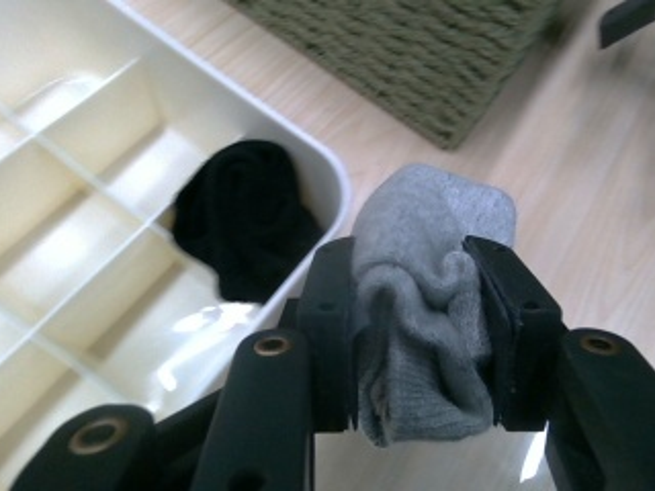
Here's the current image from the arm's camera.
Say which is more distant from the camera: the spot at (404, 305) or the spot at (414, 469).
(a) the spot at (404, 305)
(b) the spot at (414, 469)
b
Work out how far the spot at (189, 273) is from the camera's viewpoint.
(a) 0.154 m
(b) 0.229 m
b
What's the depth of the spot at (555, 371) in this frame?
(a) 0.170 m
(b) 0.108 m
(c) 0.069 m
c
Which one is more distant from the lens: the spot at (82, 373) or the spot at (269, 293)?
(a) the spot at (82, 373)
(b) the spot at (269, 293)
a
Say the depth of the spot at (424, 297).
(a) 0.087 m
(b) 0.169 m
a
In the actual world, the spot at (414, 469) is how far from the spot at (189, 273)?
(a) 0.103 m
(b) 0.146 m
b
